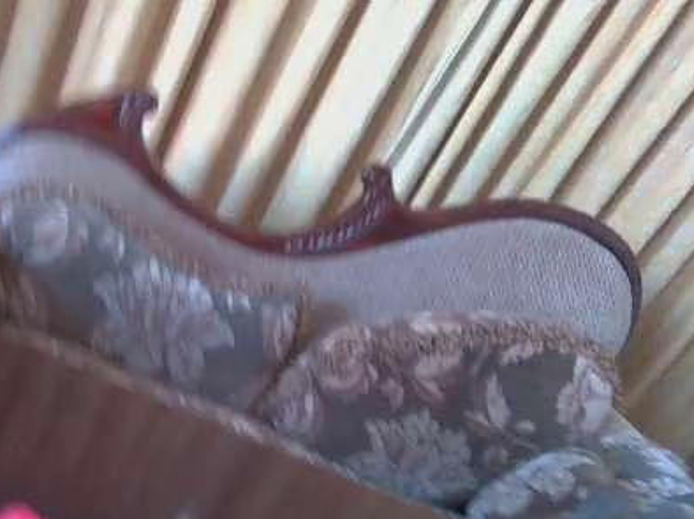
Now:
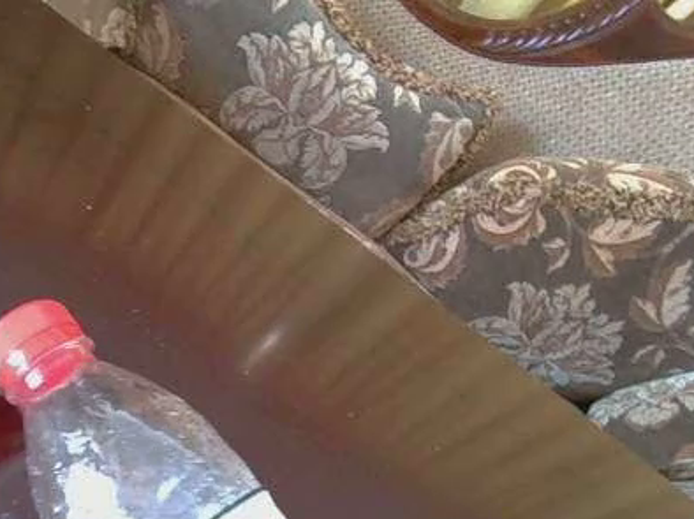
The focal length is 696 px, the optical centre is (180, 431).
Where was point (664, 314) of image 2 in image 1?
[494, 419]
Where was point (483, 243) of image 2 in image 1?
[334, 398]
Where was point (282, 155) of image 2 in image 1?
[150, 365]
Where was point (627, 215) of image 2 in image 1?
[435, 351]
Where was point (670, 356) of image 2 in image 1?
[511, 452]
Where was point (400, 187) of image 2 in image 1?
[254, 369]
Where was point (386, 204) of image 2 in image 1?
[247, 385]
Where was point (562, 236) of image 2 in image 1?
[393, 378]
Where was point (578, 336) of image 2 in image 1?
[436, 453]
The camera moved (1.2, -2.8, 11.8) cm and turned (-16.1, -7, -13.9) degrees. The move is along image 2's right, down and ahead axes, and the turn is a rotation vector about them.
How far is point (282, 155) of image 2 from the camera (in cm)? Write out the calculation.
Same point in image 1: (150, 365)
Lens distortion: small
With the camera's turn undone = (150, 365) rotated by (16.1, 7, 13.9) degrees = (279, 163)
Disparity in y = 163 − 155 = 8 px, too small to triangulate
Depth by eye ≈ 126.7 cm
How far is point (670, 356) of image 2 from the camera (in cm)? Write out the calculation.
Same point in image 1: (511, 452)
Lens distortion: small
With the camera's turn undone = (511, 452) rotated by (16.1, 7, 13.9) degrees = (636, 347)
Disparity in x = 636 − 670 = -34 px
Pixels from centre = 636 − 180 = 456 px
Depth = (focal length × move right − pixels from centre × move ahead) / disparity = (696 × 1.2 − 456 × 11.8) / (-34) = (835.2 − 5380.8) / (-34) = -4545.6 / (-34) = 133.7 cm
